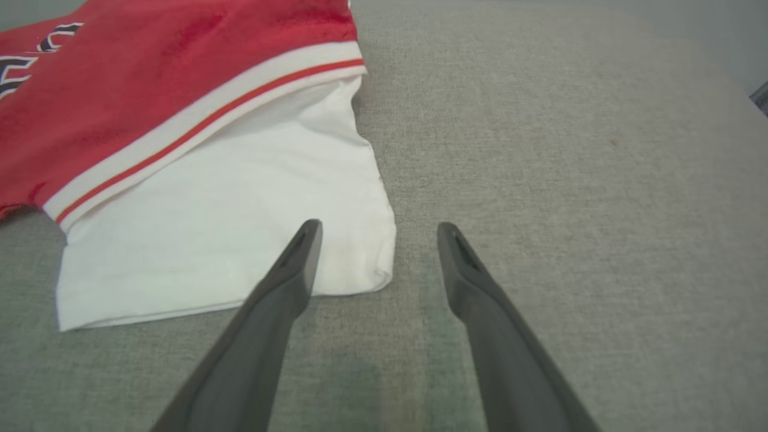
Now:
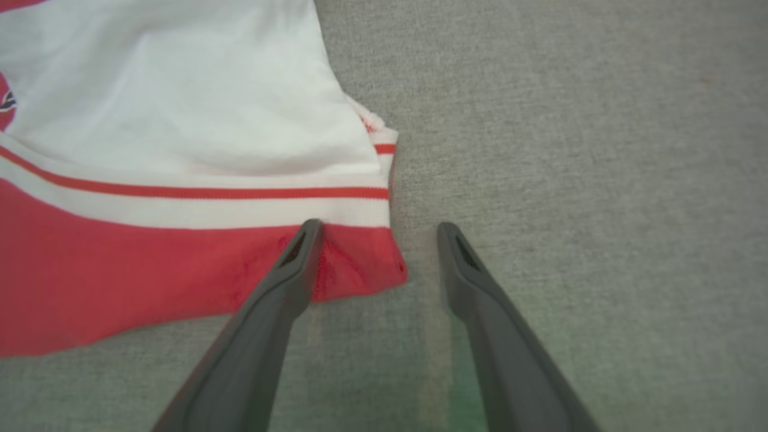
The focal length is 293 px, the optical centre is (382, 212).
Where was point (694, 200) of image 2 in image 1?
[605, 222]
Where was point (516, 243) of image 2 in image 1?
[475, 241]
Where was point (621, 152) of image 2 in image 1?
[551, 186]
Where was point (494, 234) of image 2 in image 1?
hidden
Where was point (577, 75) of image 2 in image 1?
[520, 134]
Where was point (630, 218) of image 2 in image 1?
[558, 230]
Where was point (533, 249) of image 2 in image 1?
[487, 246]
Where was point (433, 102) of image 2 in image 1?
[417, 141]
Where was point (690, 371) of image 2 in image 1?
[610, 345]
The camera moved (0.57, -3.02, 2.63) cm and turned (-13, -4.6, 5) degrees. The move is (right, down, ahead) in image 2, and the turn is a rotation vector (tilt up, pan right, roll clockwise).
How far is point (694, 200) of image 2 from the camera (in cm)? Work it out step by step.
Same point in image 1: (605, 222)
Lens distortion: too large to triangulate
Estimated depth ≈ 9.6 cm
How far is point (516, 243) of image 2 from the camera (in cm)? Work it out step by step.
Same point in image 1: (475, 241)
Lens distortion: small
With the camera's turn undone = (475, 241) rotated by (13, 4.6, -5) degrees = (502, 165)
Parallax in y = 165 - 243 = -78 px
Pixels from centre = 165 - 212 = -47 px
Depth = (focal length * move down - pixels from centre * move ahead) / parallax = (293 * (-3.02) - (-47) * 2.63) / (-78) = (-884.86 - (-123.61)) / (-78) = -761.25 / (-78) = 9.8 cm
